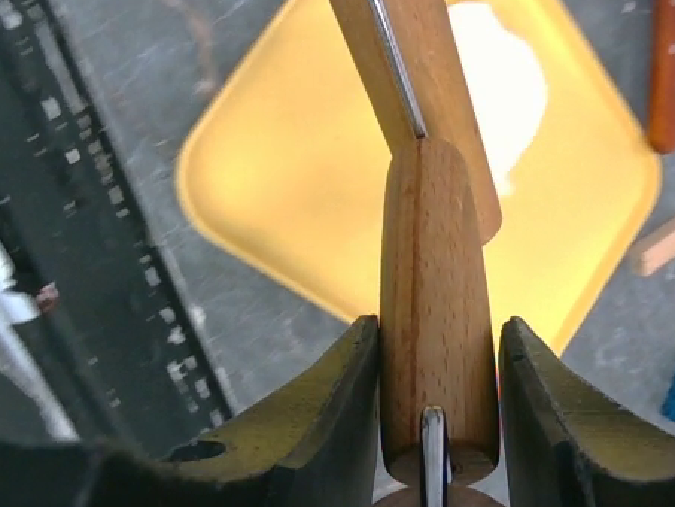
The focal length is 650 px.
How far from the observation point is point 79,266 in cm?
29.9

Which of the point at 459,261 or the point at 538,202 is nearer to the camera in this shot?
the point at 459,261

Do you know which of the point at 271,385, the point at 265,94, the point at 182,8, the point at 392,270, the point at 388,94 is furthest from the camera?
the point at 271,385

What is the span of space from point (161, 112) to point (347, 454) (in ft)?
0.800

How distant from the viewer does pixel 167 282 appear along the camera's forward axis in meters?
0.320

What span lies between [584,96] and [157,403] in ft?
1.036

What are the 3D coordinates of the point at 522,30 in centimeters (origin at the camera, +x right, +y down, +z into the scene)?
(10.9, -13.2, 36.8)

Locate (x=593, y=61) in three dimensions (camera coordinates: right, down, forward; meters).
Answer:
(0.163, -0.122, 0.389)

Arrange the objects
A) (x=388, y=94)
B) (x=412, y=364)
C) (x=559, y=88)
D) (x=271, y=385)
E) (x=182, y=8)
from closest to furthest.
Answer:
(x=412, y=364) → (x=388, y=94) → (x=182, y=8) → (x=271, y=385) → (x=559, y=88)

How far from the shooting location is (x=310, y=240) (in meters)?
0.346

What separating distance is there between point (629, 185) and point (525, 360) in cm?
40.2

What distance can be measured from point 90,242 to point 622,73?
1.141 ft

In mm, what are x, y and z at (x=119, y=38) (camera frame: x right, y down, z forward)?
(-86, -87, 279)

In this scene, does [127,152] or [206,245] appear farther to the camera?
[206,245]

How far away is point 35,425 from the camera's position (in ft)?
1.006

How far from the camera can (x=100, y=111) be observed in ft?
0.932

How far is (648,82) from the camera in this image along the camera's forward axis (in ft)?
1.431

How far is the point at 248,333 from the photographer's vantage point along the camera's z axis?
34.8 centimetres

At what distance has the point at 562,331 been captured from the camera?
1.511 ft

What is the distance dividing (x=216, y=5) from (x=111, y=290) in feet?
0.440

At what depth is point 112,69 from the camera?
0.281 m

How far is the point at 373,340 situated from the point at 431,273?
22mm
